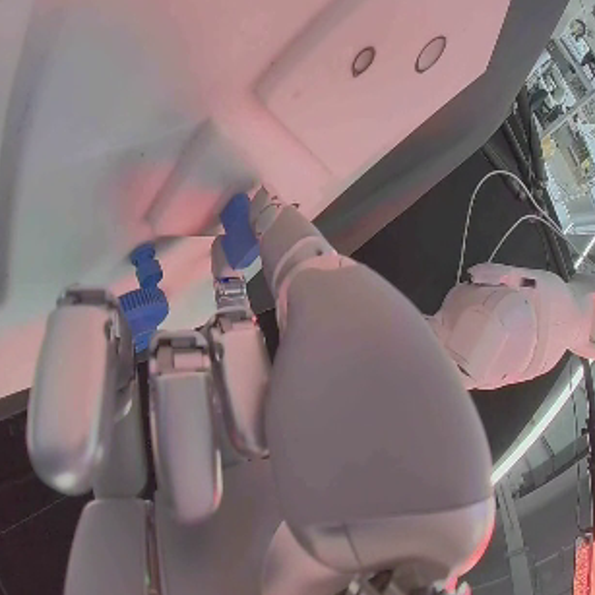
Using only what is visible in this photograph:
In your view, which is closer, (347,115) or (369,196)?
(347,115)

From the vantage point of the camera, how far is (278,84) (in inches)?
3.22

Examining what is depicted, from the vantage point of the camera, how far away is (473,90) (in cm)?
19.0

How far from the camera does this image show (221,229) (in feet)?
0.470

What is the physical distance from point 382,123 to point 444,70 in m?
0.052

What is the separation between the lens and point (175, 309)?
0.726 ft

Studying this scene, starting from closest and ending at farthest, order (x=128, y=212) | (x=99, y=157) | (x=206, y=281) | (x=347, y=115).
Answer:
1. (x=99, y=157)
2. (x=128, y=212)
3. (x=347, y=115)
4. (x=206, y=281)

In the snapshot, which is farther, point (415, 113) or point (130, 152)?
point (415, 113)

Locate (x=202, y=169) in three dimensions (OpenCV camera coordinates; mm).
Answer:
(-38, -41, 96)

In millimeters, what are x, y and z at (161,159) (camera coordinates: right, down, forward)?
(-51, -42, 85)

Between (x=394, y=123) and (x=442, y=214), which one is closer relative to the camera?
(x=394, y=123)

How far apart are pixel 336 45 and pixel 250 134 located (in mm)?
45

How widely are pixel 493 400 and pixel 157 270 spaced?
4.107 feet

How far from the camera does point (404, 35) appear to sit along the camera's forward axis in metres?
0.086

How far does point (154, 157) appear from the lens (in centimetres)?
8.2

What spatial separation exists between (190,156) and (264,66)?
38mm

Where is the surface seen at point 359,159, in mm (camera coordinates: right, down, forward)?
(45, -80, 178)

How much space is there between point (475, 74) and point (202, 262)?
0.255 metres

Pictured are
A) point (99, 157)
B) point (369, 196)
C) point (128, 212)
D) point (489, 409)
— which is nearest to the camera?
point (99, 157)

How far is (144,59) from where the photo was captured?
0.051m

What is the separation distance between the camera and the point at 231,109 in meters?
0.087

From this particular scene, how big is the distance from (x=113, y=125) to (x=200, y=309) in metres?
0.218

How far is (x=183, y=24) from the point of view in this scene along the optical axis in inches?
1.99
